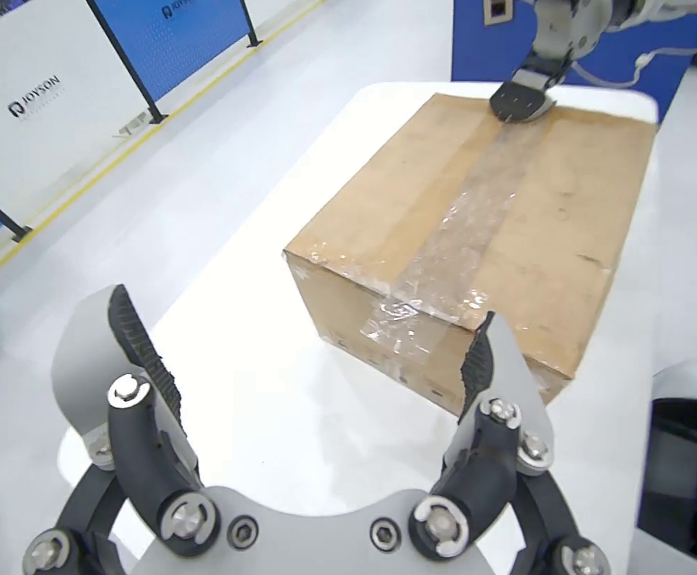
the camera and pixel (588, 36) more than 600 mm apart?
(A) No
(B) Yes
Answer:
(A) No
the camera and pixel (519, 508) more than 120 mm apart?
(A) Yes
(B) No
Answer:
(B) No
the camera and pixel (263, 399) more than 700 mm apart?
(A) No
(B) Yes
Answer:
(A) No
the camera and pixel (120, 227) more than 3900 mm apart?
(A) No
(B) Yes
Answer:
(A) No
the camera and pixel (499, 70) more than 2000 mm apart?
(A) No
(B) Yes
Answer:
(A) No
